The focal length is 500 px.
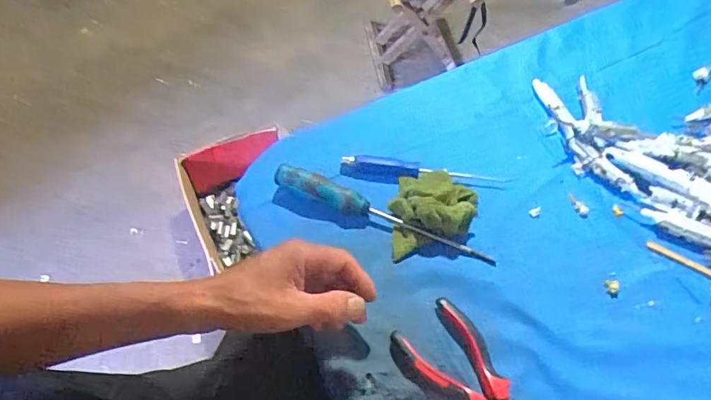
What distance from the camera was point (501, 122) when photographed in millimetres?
643

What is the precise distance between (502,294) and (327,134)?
28.3cm

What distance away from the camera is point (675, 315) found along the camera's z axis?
0.496 metres

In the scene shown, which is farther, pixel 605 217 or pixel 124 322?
pixel 605 217

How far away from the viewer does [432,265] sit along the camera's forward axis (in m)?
0.522

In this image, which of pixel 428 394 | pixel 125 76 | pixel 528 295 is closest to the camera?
pixel 428 394

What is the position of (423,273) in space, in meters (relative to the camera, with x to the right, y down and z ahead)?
(0.071, 0.077, 0.517)

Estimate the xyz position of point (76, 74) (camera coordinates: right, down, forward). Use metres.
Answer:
(-0.863, -0.387, 1.574)

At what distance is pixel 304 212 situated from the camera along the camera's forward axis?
548 mm

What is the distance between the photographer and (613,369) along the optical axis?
460mm

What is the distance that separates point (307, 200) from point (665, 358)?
0.387m

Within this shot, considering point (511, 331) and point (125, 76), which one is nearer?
point (511, 331)

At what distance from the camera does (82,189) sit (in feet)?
4.357

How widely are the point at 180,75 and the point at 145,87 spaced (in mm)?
117

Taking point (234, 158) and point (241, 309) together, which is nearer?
point (241, 309)

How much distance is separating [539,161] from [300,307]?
36.3cm

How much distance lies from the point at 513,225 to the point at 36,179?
130.7 cm

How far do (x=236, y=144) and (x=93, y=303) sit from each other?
85.8 centimetres

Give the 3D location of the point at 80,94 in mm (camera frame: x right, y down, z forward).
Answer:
(-828, -319, 1532)

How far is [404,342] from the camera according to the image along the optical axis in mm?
461

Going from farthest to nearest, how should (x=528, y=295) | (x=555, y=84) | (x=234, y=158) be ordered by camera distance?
1. (x=234, y=158)
2. (x=555, y=84)
3. (x=528, y=295)

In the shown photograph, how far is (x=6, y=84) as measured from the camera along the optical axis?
1494mm

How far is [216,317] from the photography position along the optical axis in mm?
399
